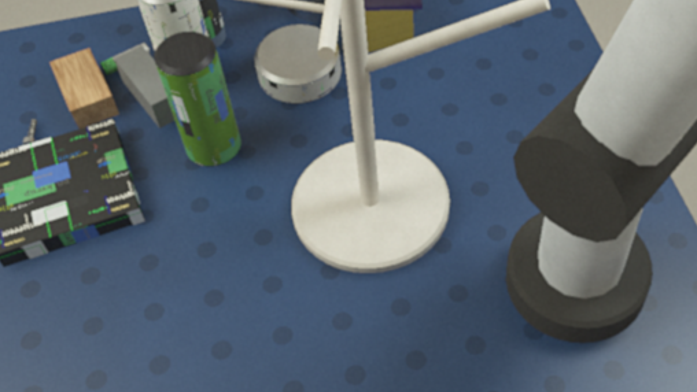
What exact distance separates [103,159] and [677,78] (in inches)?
22.12

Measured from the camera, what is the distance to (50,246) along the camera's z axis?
2.746 ft

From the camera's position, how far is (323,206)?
2.736 feet

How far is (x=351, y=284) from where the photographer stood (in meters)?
0.80

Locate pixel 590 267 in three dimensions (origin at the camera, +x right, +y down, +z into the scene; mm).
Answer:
(188, 56, 695)

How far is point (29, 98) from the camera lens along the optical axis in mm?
960

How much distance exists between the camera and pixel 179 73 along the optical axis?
78.2cm

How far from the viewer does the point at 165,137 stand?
3.002ft

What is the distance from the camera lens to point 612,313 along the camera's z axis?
0.72 m

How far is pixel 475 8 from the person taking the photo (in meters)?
0.99

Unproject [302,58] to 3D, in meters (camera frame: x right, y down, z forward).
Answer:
(-0.046, -0.138, 0.918)

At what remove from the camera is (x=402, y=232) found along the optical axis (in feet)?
2.66

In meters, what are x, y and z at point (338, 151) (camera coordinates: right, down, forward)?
(-0.009, -0.043, 0.870)
